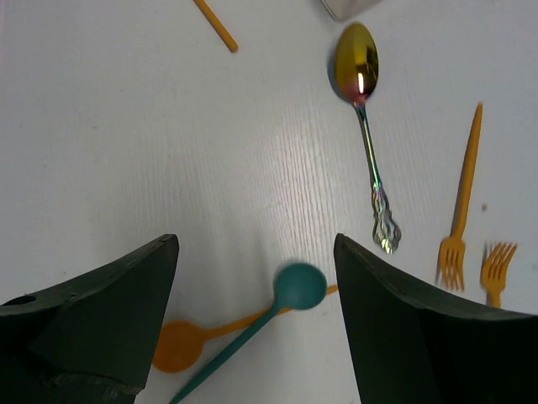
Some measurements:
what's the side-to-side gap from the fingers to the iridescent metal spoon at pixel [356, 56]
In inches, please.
right: 3.2
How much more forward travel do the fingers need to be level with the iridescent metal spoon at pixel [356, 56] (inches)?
7.9
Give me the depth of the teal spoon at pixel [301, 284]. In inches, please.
11.1
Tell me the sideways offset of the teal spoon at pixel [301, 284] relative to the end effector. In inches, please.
right: 1.3
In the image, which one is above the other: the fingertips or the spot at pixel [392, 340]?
the fingertips
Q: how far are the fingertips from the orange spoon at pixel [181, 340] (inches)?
7.0
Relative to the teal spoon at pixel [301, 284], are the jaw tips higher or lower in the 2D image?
higher
